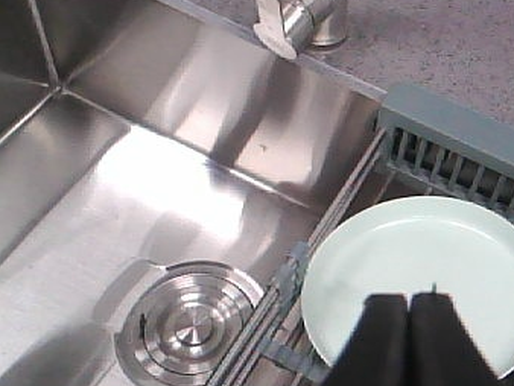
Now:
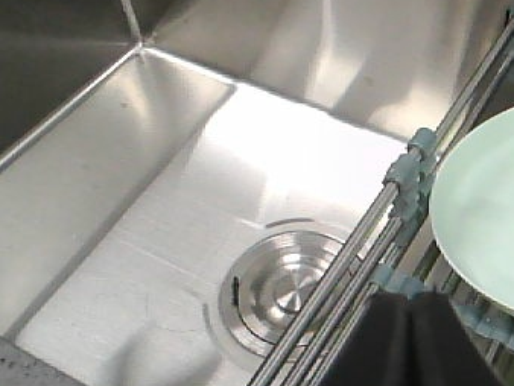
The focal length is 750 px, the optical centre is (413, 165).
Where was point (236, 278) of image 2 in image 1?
[143, 316]
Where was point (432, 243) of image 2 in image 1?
[300, 321]
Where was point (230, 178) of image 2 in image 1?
[138, 222]
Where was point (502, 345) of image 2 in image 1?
out of view
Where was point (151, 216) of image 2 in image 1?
[68, 255]
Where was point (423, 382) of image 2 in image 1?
on the gripper
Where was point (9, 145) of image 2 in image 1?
out of view
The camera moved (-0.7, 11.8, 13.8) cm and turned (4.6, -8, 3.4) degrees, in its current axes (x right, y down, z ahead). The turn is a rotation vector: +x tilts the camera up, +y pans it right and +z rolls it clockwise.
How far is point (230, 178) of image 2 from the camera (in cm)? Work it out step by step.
Match in image 1: (138, 222)
Lens distortion: small
With the camera's turn undone = (138, 222) rotated by (-4.6, 8, -3.4) degrees = (255, 292)
Disparity in y = 292 - 178 = 114 px
Pixels from centre = 292 - 165 = 127 px
Depth = (focal length * move down - pixels from centre * move ahead) / disparity = (750 * 11.8 - 127 * 13.8) / 114 = (8850 - 1752.6) / 114 = 7097.4 / 114 = 62.3 cm
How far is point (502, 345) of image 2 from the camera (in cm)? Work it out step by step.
Match in image 1: out of view, so can't triangulate
Depth by eye ≈ 38.9 cm
